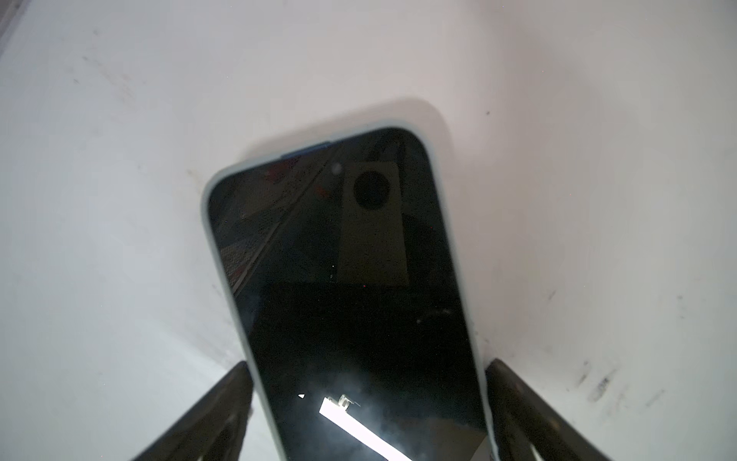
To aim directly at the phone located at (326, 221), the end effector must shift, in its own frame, up.
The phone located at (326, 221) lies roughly 2.1 inches from the fingertips.
